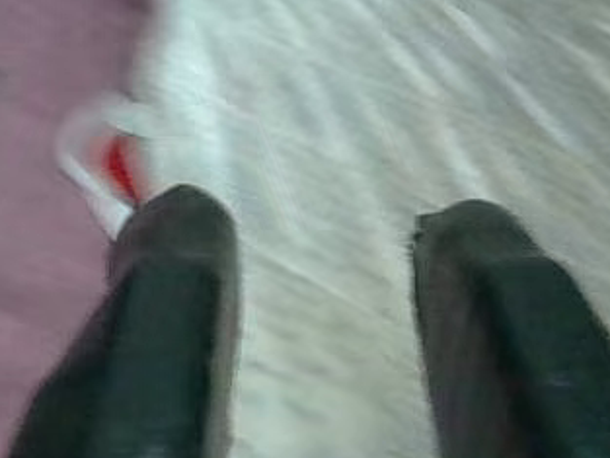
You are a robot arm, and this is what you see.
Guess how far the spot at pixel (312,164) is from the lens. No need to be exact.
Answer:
42 cm
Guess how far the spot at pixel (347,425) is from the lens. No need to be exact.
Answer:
28 cm
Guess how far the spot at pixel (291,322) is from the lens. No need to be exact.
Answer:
32 cm
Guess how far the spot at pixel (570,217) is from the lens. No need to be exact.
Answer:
41 cm
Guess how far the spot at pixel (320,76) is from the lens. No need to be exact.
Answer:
50 cm
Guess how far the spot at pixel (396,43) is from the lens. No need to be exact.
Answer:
56 cm
